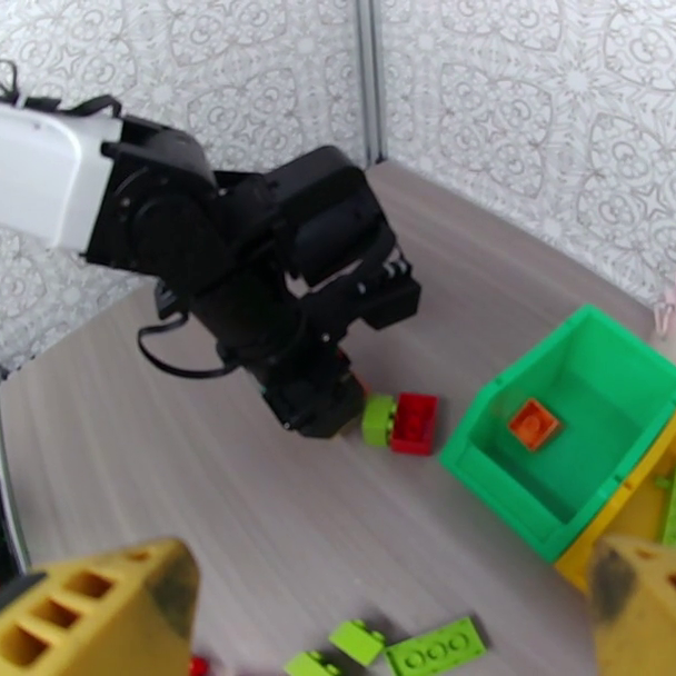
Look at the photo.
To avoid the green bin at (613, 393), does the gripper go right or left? Left.
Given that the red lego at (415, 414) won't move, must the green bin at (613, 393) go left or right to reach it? Left.
